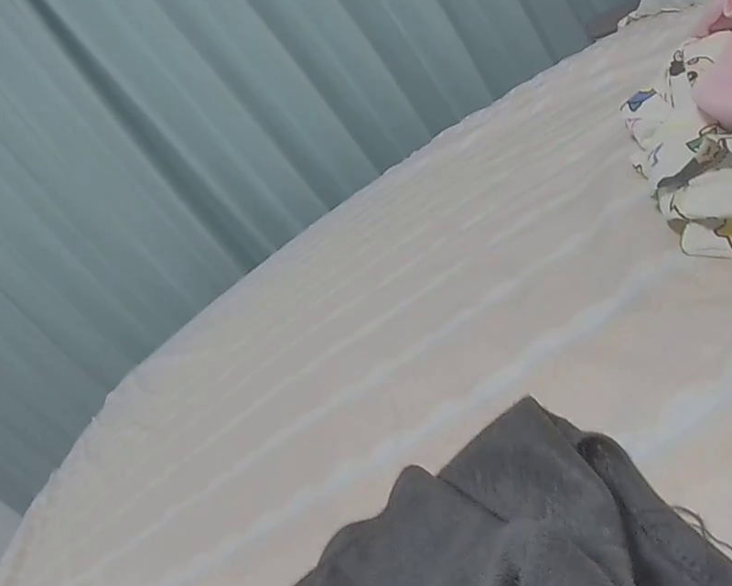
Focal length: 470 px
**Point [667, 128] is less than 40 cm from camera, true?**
yes

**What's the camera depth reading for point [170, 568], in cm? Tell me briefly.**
Roughly 26 cm from the viewpoint.

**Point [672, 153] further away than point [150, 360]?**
no

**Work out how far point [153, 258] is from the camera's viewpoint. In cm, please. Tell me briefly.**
Roughly 153 cm from the viewpoint.

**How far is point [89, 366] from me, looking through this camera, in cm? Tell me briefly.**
167 cm from the camera.

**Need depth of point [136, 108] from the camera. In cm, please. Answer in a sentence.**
I'd say 136 cm.

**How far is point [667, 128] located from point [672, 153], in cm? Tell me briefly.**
Approximately 3 cm.

